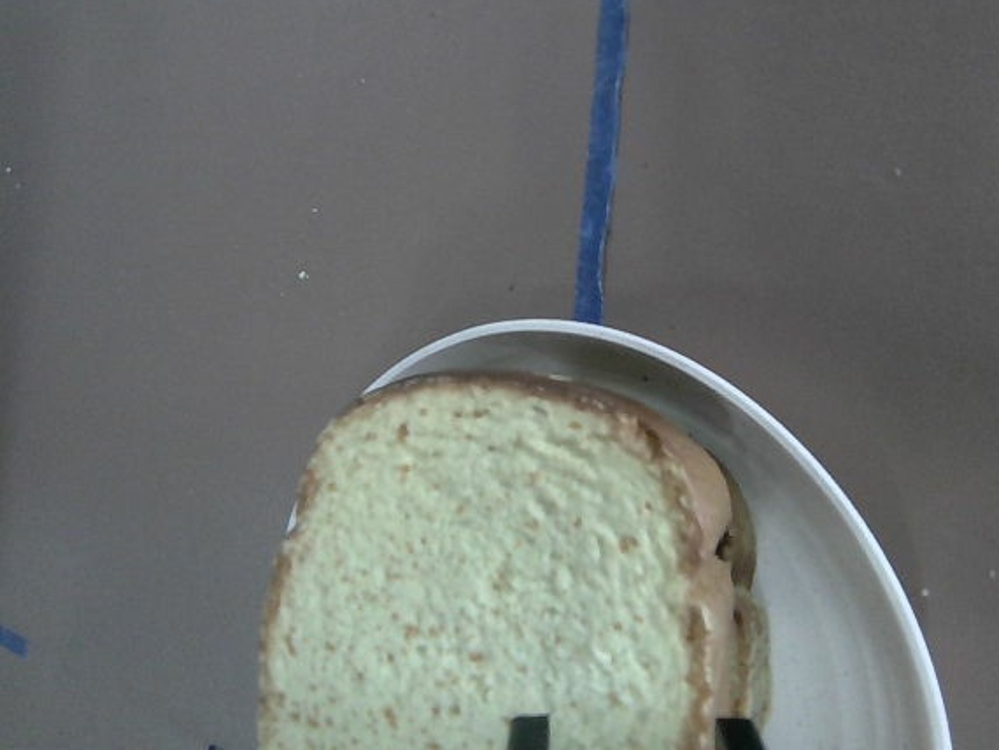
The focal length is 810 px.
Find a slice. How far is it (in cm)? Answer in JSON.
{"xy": [496, 558], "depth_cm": 17.9}
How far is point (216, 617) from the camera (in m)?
0.328
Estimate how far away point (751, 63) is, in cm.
21.6
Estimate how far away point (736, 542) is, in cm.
19.6
